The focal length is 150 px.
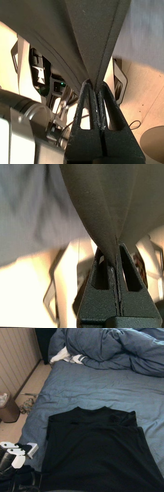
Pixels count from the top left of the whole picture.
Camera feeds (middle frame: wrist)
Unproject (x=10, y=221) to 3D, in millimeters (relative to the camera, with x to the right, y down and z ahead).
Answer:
(-81, -28, 183)

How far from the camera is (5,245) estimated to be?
0.662 feet

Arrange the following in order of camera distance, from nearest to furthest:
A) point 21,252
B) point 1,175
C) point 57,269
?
point 1,175 < point 21,252 < point 57,269

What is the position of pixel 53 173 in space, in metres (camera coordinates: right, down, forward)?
(-0.031, -0.080, 0.175)

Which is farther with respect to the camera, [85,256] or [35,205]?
[85,256]

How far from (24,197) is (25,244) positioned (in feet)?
0.210

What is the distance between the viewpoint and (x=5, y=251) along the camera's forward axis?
8.21 inches

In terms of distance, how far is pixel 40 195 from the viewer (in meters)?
0.180

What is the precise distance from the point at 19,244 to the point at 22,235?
1.5 cm

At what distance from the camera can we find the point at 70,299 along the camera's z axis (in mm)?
596

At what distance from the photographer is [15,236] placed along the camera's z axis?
0.197 meters

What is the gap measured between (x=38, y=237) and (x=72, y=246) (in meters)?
0.342

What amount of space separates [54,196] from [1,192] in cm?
5.6

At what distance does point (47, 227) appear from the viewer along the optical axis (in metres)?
0.211

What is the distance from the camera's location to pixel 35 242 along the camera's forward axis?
0.712 feet

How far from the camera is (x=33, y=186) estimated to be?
6.76 inches
